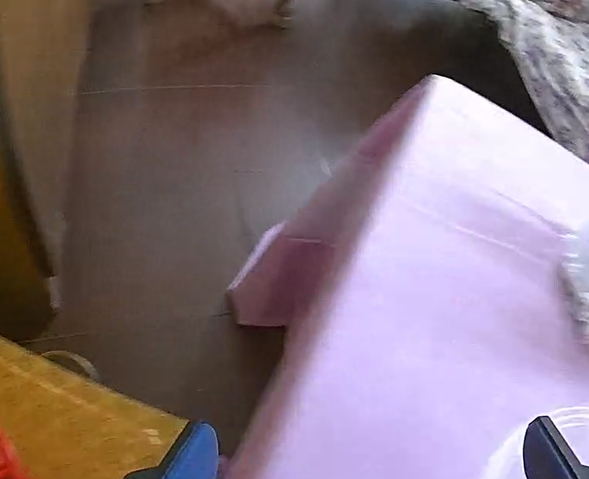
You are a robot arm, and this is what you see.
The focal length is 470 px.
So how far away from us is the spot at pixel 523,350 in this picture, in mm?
248 millimeters.

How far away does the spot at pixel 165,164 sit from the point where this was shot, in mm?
936 millimeters.

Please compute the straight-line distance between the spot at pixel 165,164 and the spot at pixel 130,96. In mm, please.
244 millimeters.

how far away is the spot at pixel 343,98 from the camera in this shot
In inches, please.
46.5 inches.

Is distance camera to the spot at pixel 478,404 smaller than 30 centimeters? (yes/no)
Yes.

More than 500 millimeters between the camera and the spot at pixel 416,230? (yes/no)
No.

